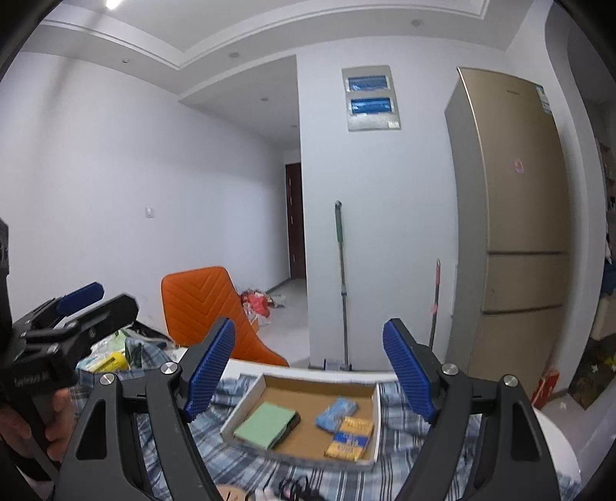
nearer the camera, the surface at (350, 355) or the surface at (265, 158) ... The surface at (350, 355).
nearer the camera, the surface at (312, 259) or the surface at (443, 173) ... The surface at (443, 173).
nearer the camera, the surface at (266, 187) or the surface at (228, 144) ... The surface at (228, 144).
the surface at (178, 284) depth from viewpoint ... 0.91 m.
